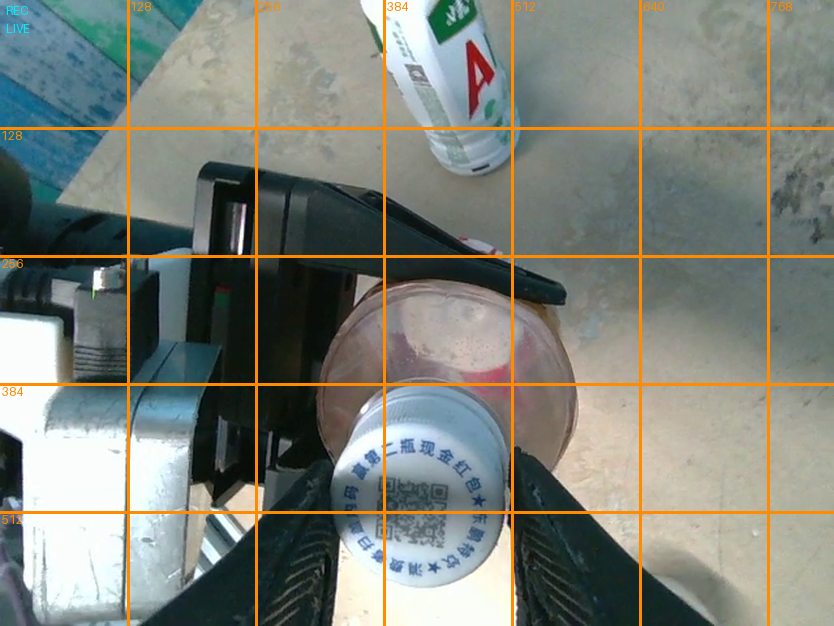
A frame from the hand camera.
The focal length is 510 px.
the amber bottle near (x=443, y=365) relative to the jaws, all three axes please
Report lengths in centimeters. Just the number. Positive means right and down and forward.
[0, -1, 3]
